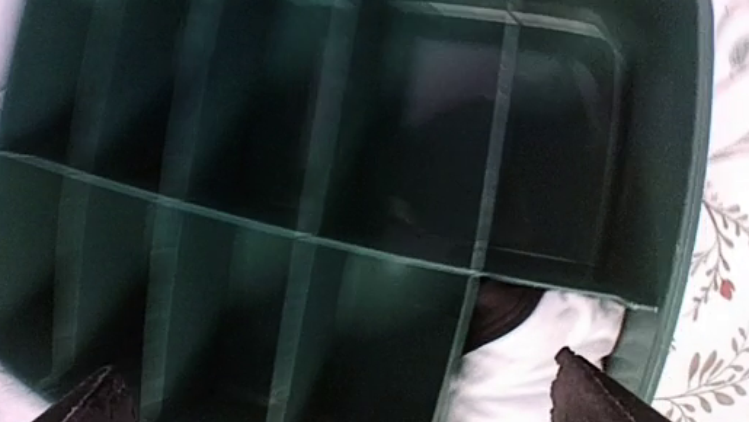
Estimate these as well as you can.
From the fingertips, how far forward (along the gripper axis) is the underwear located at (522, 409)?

Roughly 3.1 cm ahead of the tips.

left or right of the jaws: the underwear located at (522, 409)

I'd say right.

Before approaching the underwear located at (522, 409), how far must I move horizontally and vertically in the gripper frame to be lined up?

It's 6.3 cm to the right and 5.8 cm down in the gripper's frame.

